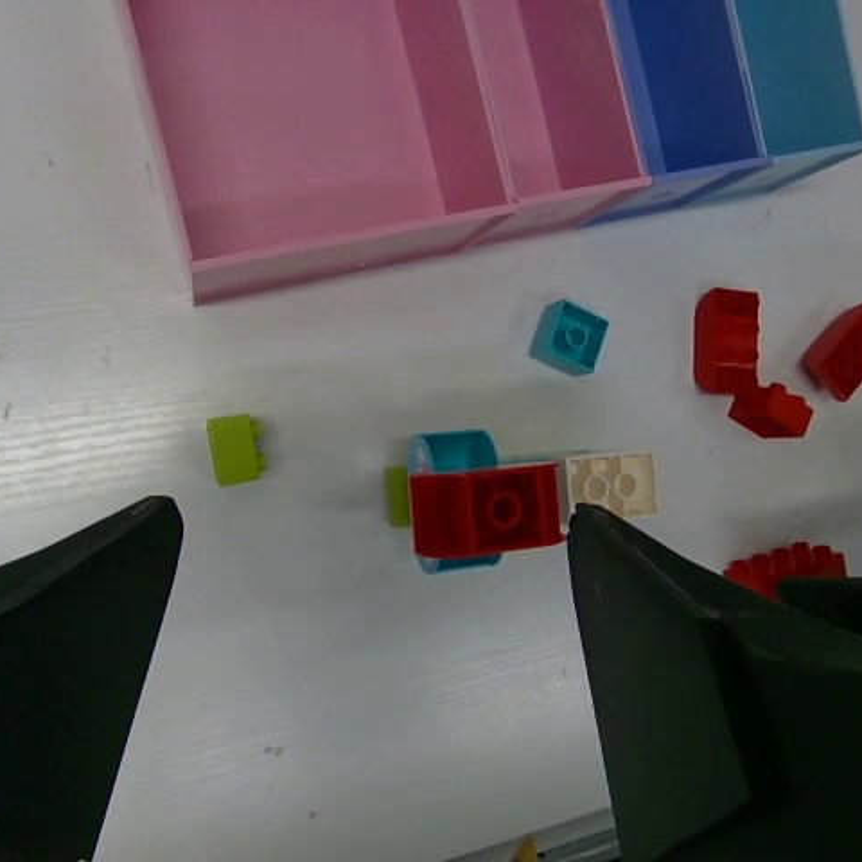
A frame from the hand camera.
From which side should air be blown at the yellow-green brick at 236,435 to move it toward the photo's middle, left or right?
Left
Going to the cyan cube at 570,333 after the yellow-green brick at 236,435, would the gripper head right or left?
Right
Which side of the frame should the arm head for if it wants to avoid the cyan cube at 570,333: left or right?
Left
